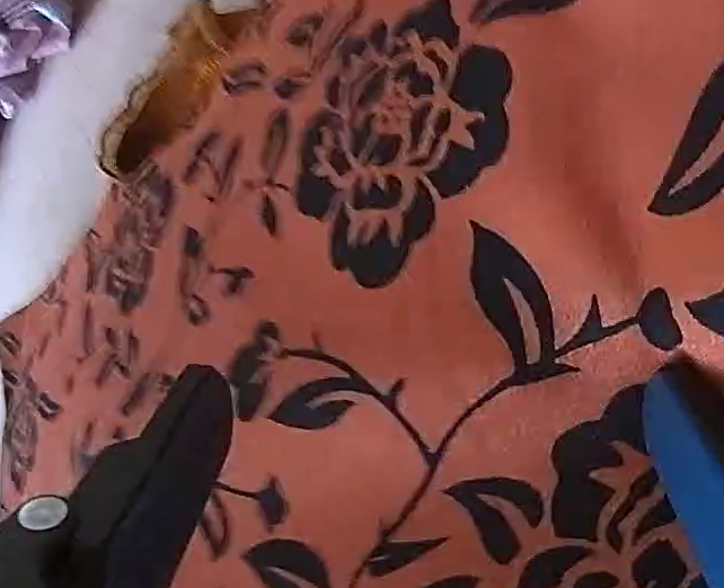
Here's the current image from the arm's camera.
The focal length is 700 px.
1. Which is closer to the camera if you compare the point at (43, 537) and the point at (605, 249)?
The point at (43, 537).
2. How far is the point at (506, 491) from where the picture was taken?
0.126 meters.
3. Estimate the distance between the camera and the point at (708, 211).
0.098 meters.
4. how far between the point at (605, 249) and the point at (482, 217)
0.031 meters.
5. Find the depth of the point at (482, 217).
0.140 meters.
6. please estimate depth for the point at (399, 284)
0.158 meters.
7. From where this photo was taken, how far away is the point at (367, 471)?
0.154 meters.
